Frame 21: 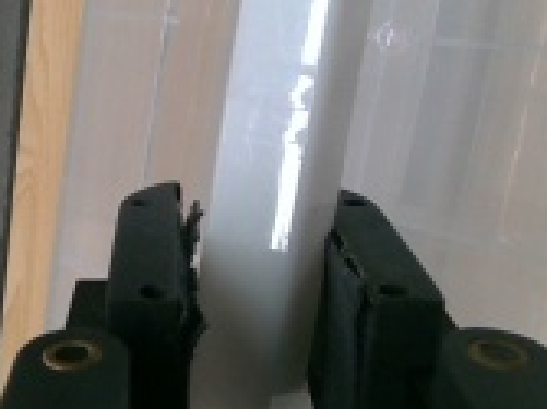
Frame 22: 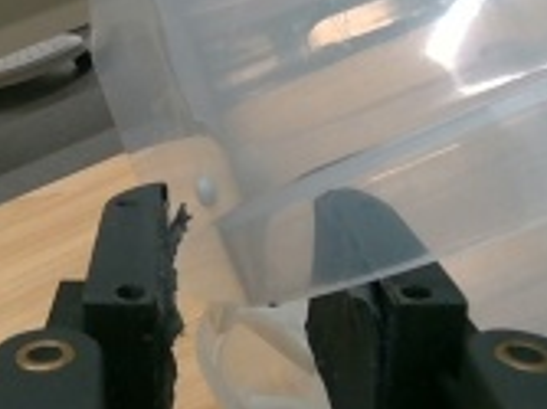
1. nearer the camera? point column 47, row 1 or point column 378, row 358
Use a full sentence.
Between point column 47, row 1 and point column 378, row 358, the one more in the foreground is point column 378, row 358.
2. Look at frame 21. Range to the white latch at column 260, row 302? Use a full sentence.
The picture puts the white latch at column 260, row 302 at a depth of 9.5 cm.
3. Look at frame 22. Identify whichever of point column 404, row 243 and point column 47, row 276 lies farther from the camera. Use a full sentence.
Between point column 47, row 276 and point column 404, row 243, the one that lies farther from the camera is point column 47, row 276.
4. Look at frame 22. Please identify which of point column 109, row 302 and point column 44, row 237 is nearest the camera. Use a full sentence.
Looking at point column 109, row 302 and point column 44, row 237, what sits nearer the lens is point column 109, row 302.
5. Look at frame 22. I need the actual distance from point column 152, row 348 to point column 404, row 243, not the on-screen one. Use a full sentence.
Measured in 3D, the distance from point column 152, row 348 to point column 404, row 243 is 3.3 cm.
